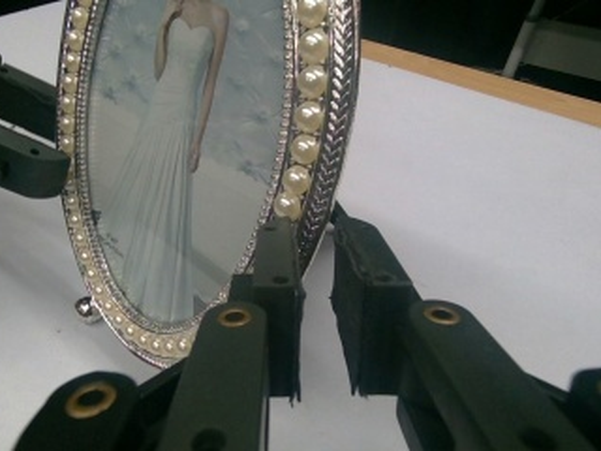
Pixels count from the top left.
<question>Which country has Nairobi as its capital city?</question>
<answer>Nairobi is the capital of Kenya.</answer>
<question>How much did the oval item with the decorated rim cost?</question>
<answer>The photo doesn't show its price, so I can't tell.</answer>
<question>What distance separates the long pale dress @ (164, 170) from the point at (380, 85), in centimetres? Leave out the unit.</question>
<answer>26.7</answer>
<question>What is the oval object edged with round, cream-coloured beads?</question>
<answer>A picture frame</answer>
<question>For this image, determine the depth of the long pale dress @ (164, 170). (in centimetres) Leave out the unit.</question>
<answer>14.0</answer>
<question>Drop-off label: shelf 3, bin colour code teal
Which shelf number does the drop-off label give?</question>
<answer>Shelf 3</answer>
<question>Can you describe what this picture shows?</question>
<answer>A dark robot gripper is next to an oval, pearl-trimmed picture frame standing on a white surface, with a picture of a person in a long pale dress inside it.</answer>
